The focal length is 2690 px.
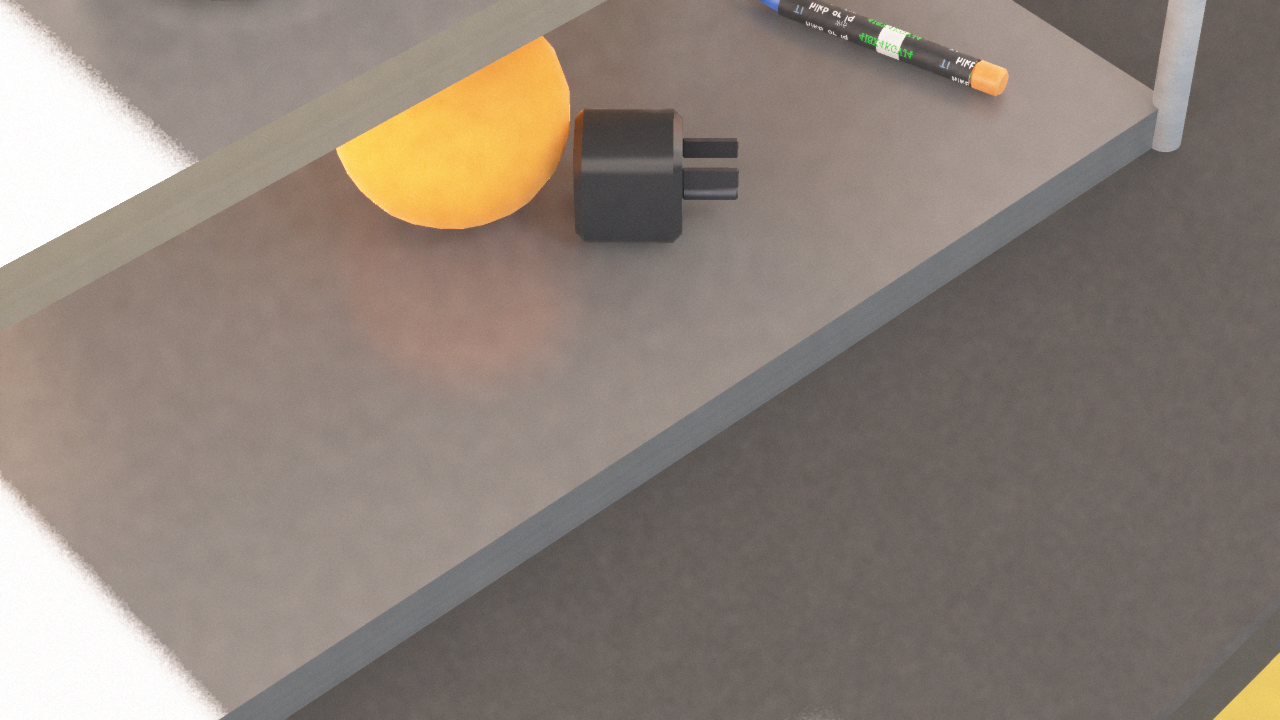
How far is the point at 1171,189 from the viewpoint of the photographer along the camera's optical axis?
811 mm

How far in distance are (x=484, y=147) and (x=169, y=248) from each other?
103mm

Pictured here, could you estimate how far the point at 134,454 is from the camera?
719 millimetres

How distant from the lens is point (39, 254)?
1.736ft

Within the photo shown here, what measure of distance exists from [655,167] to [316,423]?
0.118 meters

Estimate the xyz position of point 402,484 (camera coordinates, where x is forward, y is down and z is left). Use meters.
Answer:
(0.711, 0.033, 0.063)

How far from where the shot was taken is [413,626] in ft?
2.275

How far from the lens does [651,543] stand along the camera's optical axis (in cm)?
71.6

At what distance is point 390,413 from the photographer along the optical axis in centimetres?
72.9

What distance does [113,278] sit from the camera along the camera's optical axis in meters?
0.766

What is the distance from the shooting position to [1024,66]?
0.828 meters

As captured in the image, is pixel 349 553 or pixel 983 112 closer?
pixel 349 553

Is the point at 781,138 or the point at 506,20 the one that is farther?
the point at 781,138

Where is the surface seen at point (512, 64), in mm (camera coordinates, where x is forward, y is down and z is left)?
(742, -81, 35)

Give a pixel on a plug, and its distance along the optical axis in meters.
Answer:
(642, 174), 0.750 meters

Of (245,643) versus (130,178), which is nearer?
(130,178)

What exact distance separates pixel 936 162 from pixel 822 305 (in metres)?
0.070

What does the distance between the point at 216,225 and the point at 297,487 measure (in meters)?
0.107
